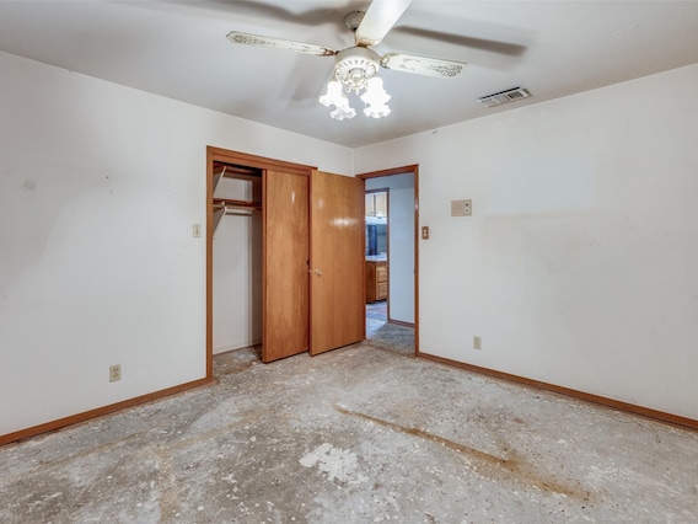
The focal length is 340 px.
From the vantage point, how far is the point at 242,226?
3.92 meters

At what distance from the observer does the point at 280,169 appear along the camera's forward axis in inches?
137

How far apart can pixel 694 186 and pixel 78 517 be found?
3890mm

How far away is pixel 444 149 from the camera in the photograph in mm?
3423

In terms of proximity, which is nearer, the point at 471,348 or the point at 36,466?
the point at 36,466

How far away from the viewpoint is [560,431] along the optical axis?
7.37ft

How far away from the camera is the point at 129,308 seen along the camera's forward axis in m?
2.51

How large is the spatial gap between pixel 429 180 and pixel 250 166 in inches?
70.6

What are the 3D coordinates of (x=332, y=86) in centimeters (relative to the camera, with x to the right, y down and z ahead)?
(-9, -88, 174)

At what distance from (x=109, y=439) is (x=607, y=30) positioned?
3698mm

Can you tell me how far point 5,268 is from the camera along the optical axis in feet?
6.70

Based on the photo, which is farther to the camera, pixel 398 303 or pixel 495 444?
pixel 398 303

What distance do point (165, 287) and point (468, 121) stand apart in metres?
3.03

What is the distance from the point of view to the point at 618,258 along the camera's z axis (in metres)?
2.54

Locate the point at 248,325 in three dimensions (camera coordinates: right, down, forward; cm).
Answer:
(-118, 74, 402)

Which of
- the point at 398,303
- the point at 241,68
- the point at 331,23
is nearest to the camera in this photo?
the point at 331,23

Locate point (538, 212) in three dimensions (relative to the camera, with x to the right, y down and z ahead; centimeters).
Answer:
(158, -41, 289)

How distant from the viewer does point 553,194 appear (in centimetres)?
281

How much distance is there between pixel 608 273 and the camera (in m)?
2.58

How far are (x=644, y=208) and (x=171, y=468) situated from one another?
3.42 metres

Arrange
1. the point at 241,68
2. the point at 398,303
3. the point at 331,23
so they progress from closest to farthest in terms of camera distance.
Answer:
the point at 331,23, the point at 241,68, the point at 398,303

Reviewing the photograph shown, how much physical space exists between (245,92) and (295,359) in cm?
250

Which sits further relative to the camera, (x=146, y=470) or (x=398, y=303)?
(x=398, y=303)
